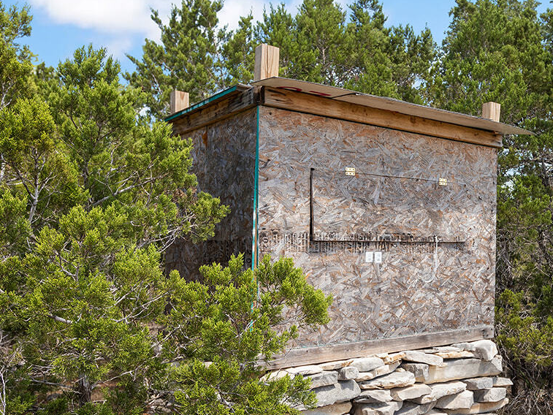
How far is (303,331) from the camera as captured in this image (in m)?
4.65

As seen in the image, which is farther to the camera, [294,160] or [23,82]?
[294,160]

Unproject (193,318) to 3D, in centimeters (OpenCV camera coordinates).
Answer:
(-49, 69, 363)

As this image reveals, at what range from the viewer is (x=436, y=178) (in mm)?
5523

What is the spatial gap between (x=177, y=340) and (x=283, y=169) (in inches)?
64.5

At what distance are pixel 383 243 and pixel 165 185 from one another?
1.99 metres

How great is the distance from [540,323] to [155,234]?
537 centimetres

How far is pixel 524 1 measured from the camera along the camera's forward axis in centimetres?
1525

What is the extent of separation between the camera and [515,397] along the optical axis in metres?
7.28

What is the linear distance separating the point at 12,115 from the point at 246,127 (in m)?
1.78

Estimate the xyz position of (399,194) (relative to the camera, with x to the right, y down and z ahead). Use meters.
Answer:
(1.16, -0.12, 5.28)

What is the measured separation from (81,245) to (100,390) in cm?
161

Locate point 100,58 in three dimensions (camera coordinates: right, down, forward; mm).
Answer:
(-1229, -1064, 4628)

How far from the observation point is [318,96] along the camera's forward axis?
16.0 ft

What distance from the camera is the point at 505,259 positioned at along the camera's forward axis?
7.61m

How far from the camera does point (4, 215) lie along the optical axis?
11.3 feet

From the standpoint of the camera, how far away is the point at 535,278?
735cm

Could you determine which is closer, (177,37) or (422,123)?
(422,123)

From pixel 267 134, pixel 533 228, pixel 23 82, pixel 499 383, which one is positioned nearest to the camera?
pixel 23 82

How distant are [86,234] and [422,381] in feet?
10.7

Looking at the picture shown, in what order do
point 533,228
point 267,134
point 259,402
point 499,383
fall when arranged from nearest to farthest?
point 259,402, point 267,134, point 499,383, point 533,228

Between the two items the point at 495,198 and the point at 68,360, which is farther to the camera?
the point at 495,198

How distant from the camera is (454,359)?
537 centimetres
